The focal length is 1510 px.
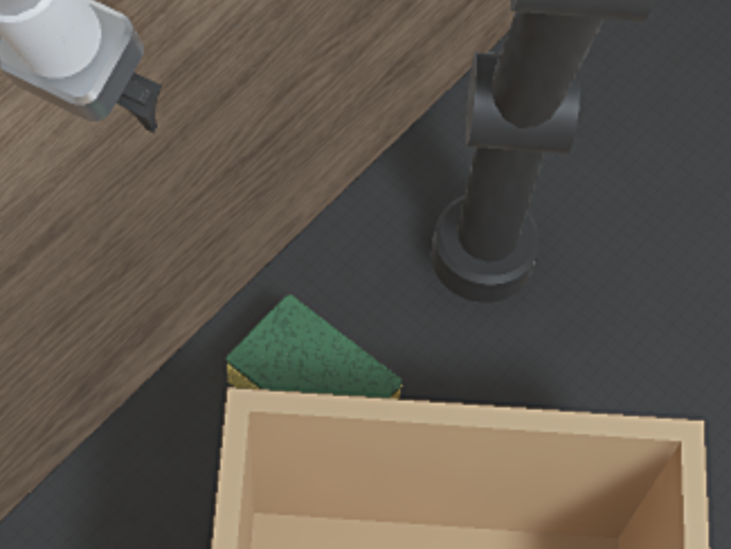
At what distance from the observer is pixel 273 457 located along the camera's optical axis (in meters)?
0.873

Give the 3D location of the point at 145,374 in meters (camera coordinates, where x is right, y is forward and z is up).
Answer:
(-0.245, 1.675, -0.111)

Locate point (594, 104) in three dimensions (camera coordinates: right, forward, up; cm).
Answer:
(16.9, 112.7, 12.5)

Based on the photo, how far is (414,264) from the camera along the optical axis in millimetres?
1056

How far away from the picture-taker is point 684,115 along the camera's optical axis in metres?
1.126

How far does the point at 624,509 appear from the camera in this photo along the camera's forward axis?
3.011 ft

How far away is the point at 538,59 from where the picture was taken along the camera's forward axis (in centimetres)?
76.7

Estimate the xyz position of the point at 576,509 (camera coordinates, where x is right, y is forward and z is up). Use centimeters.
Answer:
(13.0, 92.2, -14.4)

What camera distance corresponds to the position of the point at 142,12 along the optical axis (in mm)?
1909

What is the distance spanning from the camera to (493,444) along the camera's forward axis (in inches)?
32.94

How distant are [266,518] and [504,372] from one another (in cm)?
19.1

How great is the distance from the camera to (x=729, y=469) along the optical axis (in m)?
0.995

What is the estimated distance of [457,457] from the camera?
2.813 ft
